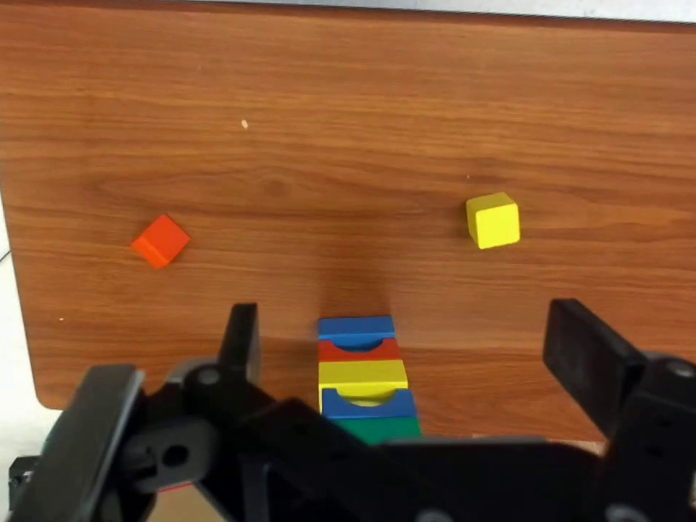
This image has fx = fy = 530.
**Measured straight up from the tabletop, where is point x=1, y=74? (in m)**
0.000m.

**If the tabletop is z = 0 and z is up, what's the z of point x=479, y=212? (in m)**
0.028m.

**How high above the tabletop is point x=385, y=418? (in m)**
0.121m.

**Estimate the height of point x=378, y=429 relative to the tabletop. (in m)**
0.131m.

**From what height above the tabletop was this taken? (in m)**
0.390m.

